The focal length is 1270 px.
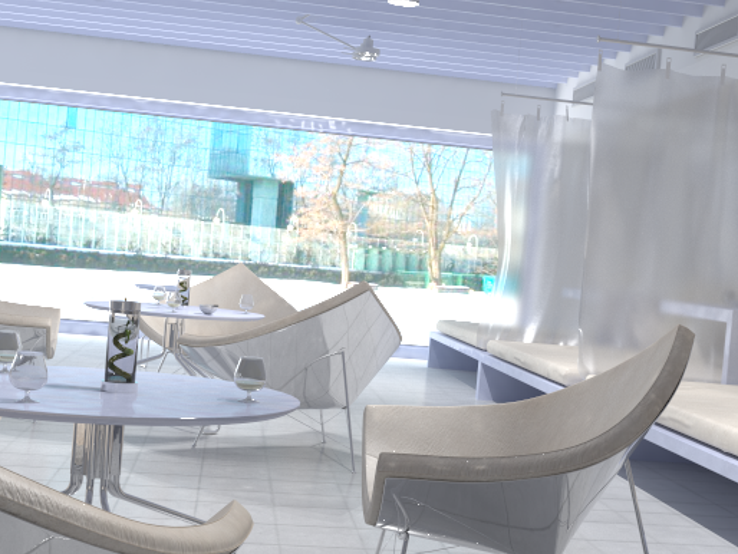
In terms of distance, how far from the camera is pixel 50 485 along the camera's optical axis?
14.2 ft

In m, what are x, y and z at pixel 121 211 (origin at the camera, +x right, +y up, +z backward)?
(-2.37, 0.62, -12.44)

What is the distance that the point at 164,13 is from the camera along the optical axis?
365 inches

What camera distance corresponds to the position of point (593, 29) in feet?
28.0

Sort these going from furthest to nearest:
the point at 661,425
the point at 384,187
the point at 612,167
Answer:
the point at 384,187, the point at 612,167, the point at 661,425

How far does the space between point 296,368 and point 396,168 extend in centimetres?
777

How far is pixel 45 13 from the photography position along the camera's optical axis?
988 cm

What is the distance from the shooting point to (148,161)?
1246cm

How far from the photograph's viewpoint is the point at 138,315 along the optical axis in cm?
264

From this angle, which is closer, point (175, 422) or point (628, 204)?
point (175, 422)

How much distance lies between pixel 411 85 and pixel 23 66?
10.4 ft

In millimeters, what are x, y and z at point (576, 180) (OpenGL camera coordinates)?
(1351, 631, -8233)

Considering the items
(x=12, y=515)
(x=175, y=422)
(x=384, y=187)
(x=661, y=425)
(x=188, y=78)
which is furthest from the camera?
(x=384, y=187)

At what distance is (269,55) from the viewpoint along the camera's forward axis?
423 inches

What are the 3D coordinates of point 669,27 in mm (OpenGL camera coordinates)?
(1934, 1602, -8121)

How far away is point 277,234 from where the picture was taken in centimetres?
1260

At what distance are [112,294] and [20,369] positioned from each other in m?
10.3

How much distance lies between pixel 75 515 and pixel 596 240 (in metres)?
4.78

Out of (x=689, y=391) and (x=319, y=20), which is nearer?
(x=689, y=391)

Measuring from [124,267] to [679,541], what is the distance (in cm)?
903

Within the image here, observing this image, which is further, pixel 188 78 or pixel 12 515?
pixel 188 78

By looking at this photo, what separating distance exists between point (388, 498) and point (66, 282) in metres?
10.3

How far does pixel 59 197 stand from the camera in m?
12.4
